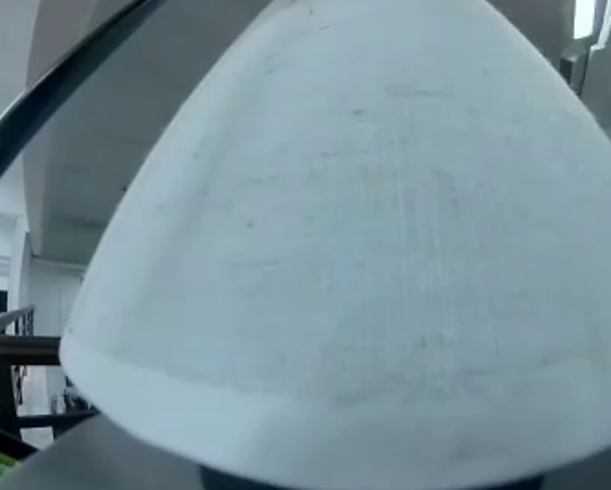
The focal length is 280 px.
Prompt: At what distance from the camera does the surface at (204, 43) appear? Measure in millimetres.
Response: 2577 mm.

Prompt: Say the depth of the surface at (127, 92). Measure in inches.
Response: 120.2 in.

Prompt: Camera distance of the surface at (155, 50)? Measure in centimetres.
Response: Its depth is about 258.2 cm.

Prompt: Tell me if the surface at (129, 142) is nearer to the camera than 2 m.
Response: No.

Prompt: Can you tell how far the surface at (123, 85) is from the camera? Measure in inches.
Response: It's about 115.7 in away.

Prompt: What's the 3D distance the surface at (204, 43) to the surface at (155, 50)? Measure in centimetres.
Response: Straight line: 59.0 cm.

